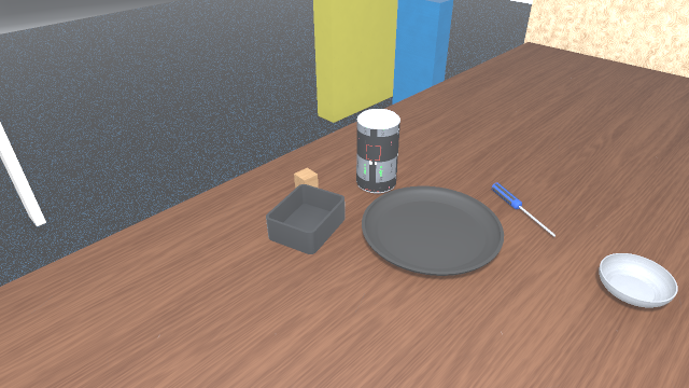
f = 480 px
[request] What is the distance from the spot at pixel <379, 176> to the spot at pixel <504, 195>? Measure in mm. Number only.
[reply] 197
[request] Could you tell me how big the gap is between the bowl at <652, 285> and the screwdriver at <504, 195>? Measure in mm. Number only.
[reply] 74
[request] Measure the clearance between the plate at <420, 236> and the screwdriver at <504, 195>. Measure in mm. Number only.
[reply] 47
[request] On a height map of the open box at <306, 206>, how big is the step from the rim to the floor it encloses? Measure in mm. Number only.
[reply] 34
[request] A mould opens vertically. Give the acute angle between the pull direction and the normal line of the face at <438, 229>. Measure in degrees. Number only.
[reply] 0
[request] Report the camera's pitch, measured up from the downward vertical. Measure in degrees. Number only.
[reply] 55
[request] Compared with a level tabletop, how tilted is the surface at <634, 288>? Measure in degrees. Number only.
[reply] 0
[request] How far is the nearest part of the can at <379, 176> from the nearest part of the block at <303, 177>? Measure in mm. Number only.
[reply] 64
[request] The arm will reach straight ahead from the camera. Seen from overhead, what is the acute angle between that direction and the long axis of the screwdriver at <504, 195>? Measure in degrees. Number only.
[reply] 22
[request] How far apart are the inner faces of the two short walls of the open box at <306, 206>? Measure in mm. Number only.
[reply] 91
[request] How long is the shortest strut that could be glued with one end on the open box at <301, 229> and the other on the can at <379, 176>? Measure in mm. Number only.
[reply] 71
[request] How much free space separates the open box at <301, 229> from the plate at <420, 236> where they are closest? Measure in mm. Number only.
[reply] 29
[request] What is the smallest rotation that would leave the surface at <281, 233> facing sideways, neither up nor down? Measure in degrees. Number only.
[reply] 0
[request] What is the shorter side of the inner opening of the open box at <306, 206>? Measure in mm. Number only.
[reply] 72
